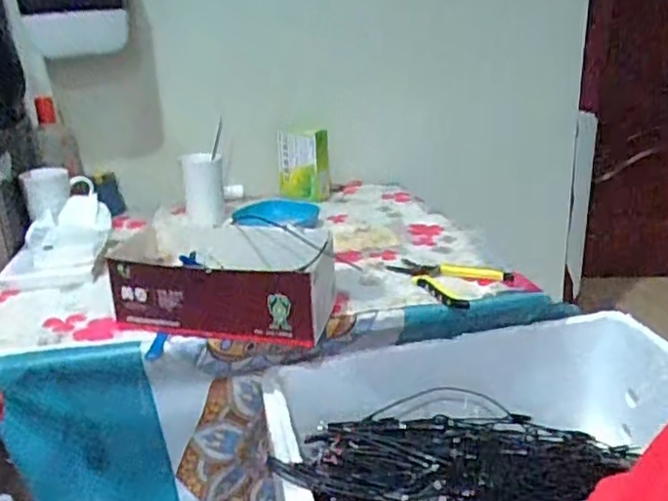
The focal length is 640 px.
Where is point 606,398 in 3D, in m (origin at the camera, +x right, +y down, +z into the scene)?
(0.387, 0.210, 0.908)

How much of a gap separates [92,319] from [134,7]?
19.36 inches

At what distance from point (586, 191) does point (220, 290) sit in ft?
5.146

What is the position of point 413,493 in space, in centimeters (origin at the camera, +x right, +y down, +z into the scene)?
(7.9, 24.0, 63.2)

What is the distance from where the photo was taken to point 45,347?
74.0 centimetres

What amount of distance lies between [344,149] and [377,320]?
1.887ft

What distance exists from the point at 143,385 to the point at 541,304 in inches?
20.47

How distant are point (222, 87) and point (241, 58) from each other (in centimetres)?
11.9

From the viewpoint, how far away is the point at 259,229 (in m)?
0.804

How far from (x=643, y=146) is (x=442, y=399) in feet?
4.293

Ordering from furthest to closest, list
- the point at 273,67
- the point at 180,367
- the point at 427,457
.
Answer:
the point at 273,67 > the point at 180,367 > the point at 427,457

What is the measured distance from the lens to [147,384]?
75.7cm

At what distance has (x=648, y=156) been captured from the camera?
6.233 ft

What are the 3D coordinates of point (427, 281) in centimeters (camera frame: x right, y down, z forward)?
(12.4, 4.2, 85.4)

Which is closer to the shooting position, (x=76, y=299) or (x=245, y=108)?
(x=76, y=299)

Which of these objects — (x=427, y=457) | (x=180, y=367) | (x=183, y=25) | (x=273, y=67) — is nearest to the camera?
(x=427, y=457)

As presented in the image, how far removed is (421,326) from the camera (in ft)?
2.710

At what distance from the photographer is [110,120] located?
1.114 m

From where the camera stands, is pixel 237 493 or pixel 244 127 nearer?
pixel 237 493

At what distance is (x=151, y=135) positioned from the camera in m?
1.156

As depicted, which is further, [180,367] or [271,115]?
[271,115]

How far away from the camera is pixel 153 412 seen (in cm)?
78.2

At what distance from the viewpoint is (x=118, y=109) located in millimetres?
1105
